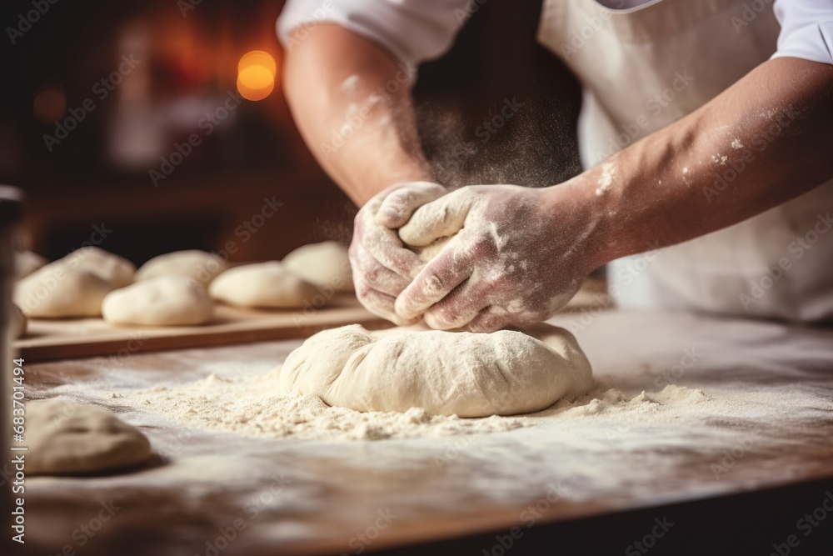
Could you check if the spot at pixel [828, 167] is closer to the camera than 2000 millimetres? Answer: Yes.
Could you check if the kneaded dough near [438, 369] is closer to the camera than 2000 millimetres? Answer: Yes.
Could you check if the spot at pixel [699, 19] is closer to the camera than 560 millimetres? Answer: No.
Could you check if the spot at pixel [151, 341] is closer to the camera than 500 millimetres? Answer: No.
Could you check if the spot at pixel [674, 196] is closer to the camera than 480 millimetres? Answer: No.
